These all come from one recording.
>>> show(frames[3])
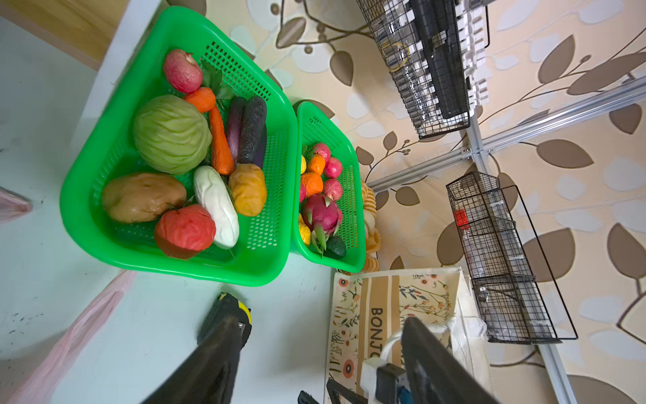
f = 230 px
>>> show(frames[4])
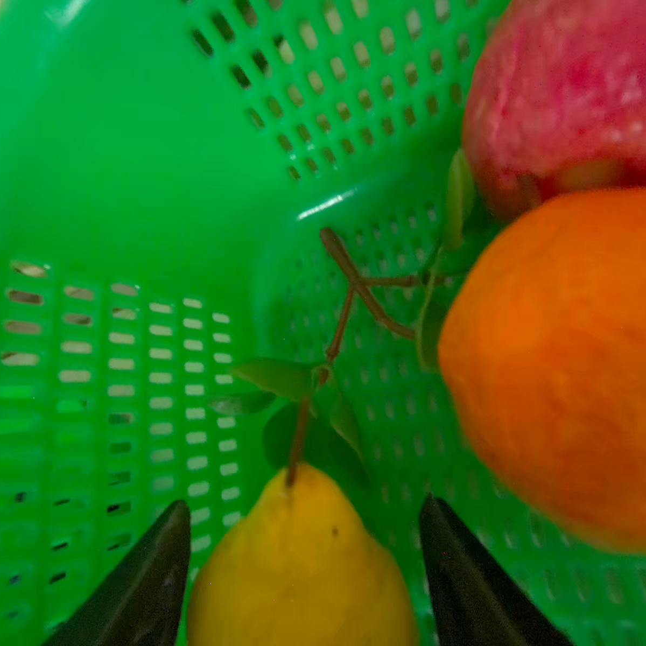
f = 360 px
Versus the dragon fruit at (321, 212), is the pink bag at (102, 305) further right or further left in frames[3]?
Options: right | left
left
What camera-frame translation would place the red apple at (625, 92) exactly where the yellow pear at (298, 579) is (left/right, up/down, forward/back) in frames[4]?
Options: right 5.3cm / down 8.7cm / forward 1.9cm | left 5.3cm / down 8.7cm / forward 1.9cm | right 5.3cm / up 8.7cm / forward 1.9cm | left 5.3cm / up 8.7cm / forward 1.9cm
left 5.3cm / down 8.7cm / forward 1.9cm
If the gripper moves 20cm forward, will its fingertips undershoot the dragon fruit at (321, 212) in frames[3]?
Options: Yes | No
Yes
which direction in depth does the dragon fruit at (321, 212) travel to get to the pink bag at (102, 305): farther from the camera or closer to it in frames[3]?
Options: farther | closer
closer
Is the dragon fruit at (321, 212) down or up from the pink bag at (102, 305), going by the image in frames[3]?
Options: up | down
up
